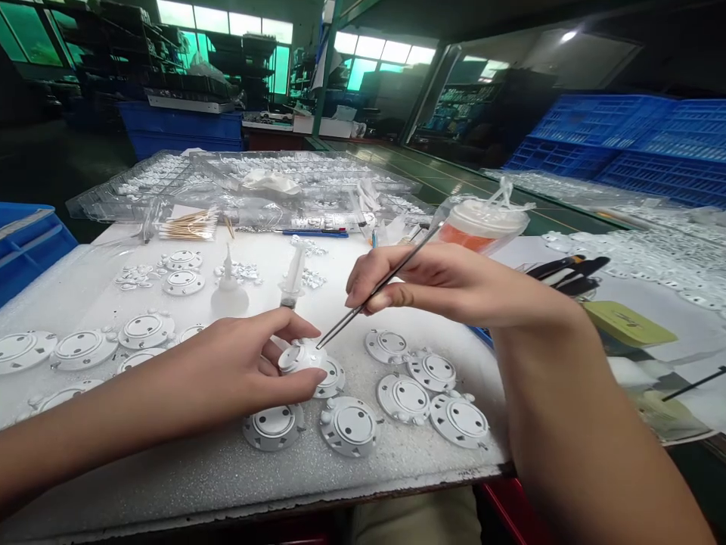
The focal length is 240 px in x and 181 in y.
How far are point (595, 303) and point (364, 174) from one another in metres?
0.57

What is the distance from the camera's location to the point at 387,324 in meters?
0.28

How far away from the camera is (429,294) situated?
0.497 feet

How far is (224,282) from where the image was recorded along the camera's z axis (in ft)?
0.60

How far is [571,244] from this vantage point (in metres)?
0.59

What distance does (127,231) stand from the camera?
293mm

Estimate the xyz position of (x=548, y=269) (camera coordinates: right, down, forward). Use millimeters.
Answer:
(191, -5, 316)

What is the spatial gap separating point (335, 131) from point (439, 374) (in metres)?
1.84

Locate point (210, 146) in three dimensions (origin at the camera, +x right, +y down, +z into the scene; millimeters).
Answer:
(-926, -1036, 1265)

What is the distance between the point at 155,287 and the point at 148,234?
0.14 meters

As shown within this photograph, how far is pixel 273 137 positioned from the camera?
4.869ft

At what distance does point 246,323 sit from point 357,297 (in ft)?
0.23

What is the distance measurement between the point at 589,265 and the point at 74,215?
2.119 feet

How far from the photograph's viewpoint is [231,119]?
1223 mm

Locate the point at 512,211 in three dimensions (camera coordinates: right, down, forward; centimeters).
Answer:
(16.4, -9.4, 32.5)

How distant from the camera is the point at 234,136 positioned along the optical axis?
126.5cm

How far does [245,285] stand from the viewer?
25.5cm
